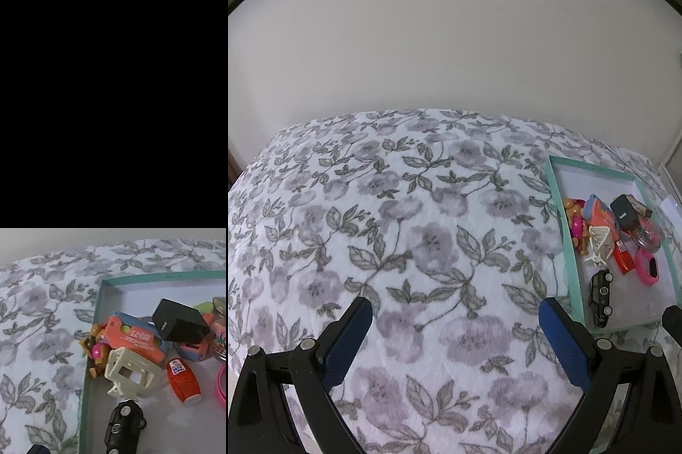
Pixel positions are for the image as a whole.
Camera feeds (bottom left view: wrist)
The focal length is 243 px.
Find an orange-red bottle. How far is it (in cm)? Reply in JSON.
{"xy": [183, 383], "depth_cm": 24.9}
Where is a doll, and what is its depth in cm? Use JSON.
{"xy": [96, 351], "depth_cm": 26.1}
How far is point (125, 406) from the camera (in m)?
0.229
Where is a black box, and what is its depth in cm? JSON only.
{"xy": [180, 325], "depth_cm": 23.9}
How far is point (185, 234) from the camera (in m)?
0.465
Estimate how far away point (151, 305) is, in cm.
34.5
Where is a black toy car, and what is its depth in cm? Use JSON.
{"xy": [124, 439], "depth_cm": 21.3}
